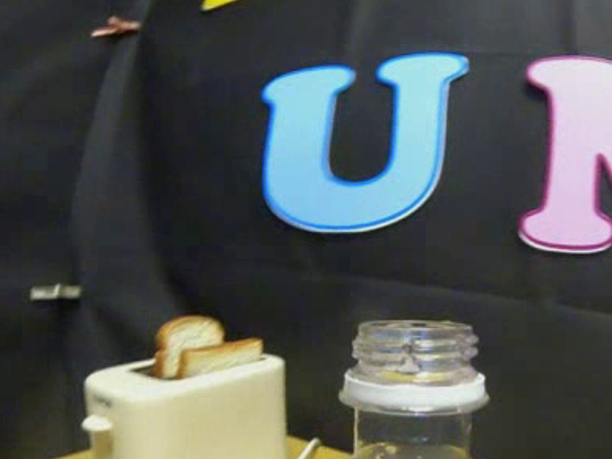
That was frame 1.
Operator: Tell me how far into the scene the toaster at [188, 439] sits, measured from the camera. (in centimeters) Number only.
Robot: 44.4
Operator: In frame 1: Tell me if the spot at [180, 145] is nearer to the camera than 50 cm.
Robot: nope
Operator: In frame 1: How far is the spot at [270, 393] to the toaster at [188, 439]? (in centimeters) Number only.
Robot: 12.3
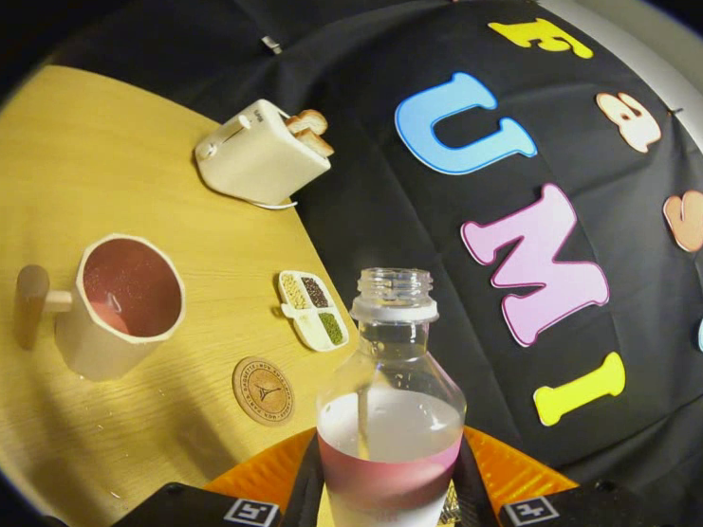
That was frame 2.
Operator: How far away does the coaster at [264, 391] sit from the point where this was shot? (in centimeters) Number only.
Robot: 30.9
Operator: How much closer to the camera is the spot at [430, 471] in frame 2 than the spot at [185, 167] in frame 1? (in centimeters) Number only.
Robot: 88.0
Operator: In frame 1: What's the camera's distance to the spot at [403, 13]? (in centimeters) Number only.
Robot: 73.7
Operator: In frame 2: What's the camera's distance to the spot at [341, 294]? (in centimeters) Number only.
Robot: 73.6
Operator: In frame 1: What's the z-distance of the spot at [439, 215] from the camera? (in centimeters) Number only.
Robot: 64.0
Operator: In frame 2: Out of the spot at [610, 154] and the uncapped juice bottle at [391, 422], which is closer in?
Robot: uncapped juice bottle at [391, 422]
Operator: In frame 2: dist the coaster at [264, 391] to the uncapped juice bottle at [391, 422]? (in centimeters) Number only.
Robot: 26.5
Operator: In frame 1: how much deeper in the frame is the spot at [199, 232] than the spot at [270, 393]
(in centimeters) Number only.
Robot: 37.5
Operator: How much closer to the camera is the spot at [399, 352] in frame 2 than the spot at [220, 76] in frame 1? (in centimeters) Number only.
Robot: 85.3
